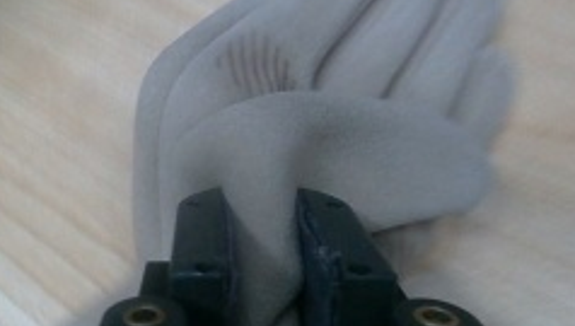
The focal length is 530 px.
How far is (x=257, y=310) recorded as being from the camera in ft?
0.294

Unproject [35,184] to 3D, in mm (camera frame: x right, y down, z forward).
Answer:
(-74, 6, 146)

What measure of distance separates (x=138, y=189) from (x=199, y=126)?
3.0 centimetres

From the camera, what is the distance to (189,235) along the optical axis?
3.18 inches

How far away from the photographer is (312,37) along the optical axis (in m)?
0.134

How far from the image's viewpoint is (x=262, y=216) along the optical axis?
0.319ft

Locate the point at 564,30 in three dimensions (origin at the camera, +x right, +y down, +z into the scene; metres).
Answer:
(0.077, -0.037, 0.166)

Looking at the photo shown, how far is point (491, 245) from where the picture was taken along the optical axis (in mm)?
135

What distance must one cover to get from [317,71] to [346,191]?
40 mm

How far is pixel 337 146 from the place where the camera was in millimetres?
110

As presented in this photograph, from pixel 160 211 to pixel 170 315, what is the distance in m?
0.056

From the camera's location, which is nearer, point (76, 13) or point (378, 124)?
point (378, 124)

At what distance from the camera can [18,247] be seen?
0.136 meters

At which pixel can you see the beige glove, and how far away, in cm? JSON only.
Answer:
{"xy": [370, 150], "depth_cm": 11.5}

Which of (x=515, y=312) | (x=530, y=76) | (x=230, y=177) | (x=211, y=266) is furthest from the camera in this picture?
(x=530, y=76)

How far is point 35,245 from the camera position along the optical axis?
0.448 feet

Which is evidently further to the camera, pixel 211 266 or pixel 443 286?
pixel 443 286

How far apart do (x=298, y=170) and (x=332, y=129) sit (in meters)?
0.012
